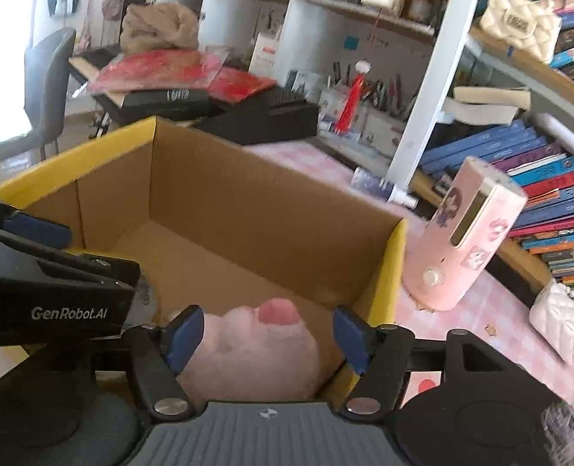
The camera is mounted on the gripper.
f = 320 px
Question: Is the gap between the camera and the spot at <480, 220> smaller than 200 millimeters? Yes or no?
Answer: No

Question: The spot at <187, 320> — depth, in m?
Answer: Approx. 0.11 meters

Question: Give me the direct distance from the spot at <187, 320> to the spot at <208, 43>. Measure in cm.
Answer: Approx. 110 centimeters

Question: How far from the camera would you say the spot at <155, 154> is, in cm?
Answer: Approx. 29 centimeters

